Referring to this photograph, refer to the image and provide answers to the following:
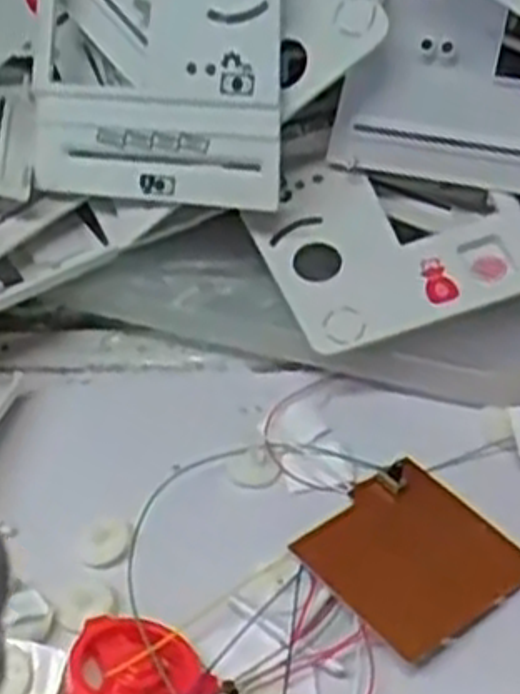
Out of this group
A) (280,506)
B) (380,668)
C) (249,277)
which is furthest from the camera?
(249,277)

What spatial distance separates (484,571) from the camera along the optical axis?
1.461 feet

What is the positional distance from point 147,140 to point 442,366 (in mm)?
161

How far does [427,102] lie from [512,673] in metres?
0.246

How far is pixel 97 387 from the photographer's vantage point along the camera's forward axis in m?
0.512

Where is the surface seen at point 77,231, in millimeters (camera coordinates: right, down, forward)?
(-84, -53, 519)

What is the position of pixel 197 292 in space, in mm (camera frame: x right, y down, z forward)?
(-29, -25, 526)

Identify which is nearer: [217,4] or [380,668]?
[380,668]

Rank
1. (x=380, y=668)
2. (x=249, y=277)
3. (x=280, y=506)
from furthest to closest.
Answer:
(x=249, y=277) → (x=280, y=506) → (x=380, y=668)

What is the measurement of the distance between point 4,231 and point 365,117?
0.548ft

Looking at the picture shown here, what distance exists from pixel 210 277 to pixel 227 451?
9.0 cm

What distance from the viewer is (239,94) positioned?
1.573 ft

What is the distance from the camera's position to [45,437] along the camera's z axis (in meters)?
0.490

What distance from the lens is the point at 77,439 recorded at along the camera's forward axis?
49.0cm

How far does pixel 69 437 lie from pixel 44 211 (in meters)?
0.104

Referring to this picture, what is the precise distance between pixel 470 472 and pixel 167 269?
0.567 ft

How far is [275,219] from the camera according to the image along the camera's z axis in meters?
0.507

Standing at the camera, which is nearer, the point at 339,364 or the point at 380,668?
the point at 380,668

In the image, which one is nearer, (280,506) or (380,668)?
(380,668)

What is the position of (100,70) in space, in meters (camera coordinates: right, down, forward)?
(-0.073, -0.125, 0.522)

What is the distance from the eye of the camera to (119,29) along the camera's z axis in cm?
50.6

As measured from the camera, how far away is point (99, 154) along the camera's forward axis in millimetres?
504

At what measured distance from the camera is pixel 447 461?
47.6 centimetres
